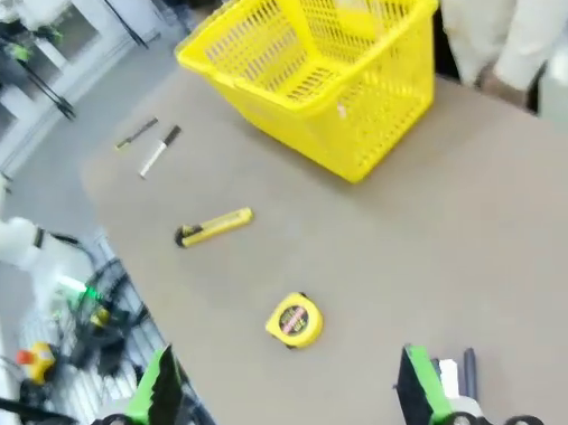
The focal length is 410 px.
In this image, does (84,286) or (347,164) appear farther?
(84,286)

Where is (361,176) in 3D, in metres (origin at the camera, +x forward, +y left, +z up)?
(0.547, -0.105, 0.050)

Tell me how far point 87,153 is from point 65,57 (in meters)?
1.45

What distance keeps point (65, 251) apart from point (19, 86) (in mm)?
3772

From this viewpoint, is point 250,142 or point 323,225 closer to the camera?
point 323,225

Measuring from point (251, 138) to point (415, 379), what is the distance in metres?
0.65

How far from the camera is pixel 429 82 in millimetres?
534

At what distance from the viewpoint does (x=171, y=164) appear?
796 millimetres

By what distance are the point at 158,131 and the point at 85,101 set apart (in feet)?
12.02

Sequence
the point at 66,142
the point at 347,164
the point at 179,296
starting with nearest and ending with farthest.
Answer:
the point at 347,164 < the point at 179,296 < the point at 66,142

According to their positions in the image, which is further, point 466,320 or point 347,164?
point 347,164

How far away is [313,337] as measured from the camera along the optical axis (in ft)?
1.51

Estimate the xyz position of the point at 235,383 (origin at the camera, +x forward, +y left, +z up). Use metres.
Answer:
(0.483, 0.061, -0.216)

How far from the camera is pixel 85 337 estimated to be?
2.645 feet

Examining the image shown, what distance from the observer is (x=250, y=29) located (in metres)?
0.67

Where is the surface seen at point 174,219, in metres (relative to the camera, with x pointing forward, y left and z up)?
(0.705, 0.195, -0.012)

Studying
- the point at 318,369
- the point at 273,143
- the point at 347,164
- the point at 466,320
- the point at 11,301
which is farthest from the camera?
the point at 11,301

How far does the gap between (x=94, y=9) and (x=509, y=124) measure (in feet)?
14.17

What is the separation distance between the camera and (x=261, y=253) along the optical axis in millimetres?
578

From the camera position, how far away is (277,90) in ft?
2.42

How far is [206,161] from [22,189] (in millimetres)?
3733

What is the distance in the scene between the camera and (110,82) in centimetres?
380.5

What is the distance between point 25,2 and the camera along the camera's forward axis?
3.02 meters
